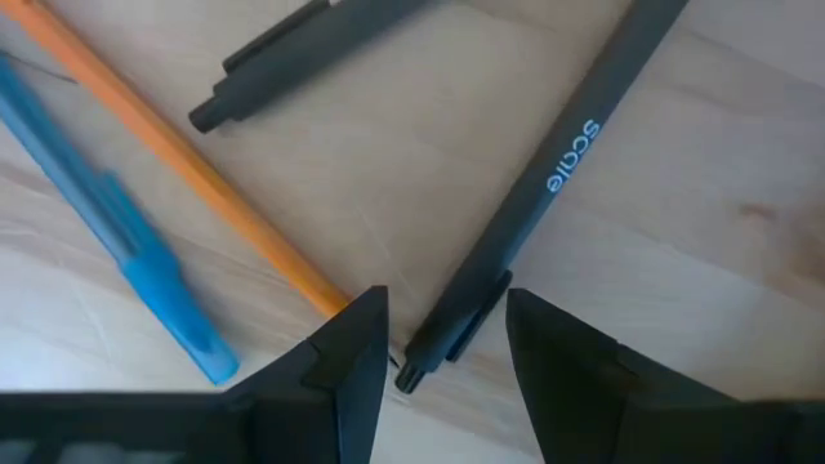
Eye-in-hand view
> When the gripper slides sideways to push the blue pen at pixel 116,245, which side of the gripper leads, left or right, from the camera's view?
left
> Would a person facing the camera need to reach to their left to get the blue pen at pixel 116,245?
no
